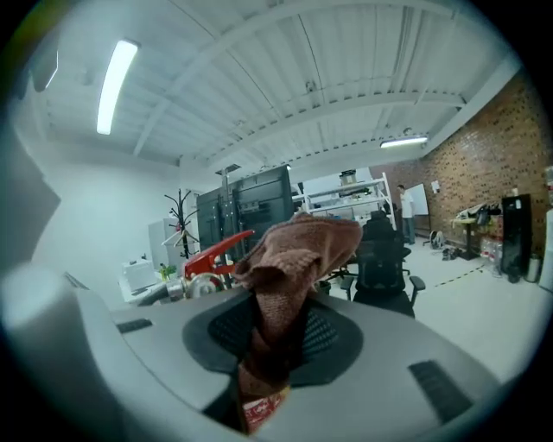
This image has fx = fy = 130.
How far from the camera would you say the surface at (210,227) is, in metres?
Approximately 1.328 metres.
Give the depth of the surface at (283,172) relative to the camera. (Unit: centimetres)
Its depth is about 101.4 centimetres.
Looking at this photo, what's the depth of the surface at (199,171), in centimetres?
I'd estimate 255.4 centimetres.
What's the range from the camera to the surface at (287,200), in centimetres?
The surface at (287,200) sits about 99.8 centimetres away.
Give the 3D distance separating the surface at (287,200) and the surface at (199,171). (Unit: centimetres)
About 252.1 centimetres.
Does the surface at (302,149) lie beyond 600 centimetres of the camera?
no
